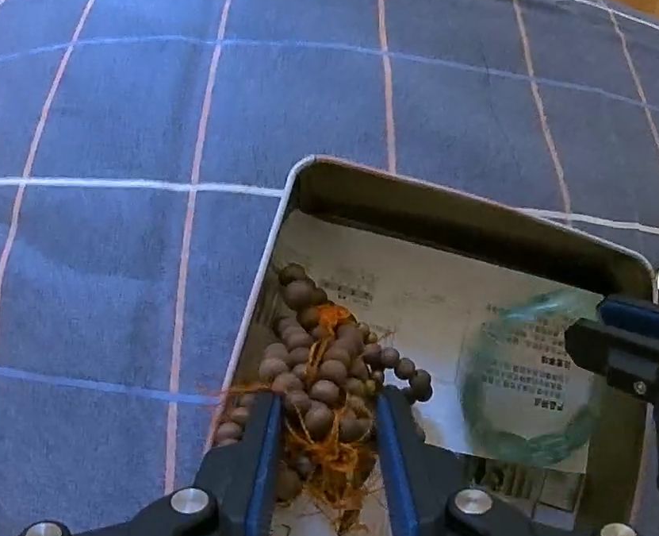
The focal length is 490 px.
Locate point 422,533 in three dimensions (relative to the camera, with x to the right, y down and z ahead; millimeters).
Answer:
(15, 44, 71)

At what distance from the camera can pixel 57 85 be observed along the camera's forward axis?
227 millimetres

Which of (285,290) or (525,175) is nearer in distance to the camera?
(285,290)

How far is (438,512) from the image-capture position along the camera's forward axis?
0.075m

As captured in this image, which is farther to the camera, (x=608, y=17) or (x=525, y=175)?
(x=608, y=17)

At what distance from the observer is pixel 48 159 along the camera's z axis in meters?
0.211

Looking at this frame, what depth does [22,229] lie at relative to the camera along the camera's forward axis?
0.649 ft

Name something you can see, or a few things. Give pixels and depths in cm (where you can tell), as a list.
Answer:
- tray (449, 220): 18.6 cm
- paper liner (401, 291): 20.2 cm
- bangle (528, 379)
- beads (322, 371): 13.7 cm

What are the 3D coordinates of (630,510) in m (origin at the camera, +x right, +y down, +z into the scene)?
(0.109, 0.086, 0.135)

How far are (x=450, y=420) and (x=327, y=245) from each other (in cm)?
8.8

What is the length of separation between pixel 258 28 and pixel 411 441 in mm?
235

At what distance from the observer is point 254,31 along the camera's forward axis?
9.71 inches

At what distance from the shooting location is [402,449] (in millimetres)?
94

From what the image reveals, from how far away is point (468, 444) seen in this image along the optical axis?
18.1 cm

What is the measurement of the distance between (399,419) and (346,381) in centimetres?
3.5

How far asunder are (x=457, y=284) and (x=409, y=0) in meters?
0.182

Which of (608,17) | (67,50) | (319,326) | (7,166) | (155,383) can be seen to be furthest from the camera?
(608,17)

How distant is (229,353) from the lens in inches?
7.38
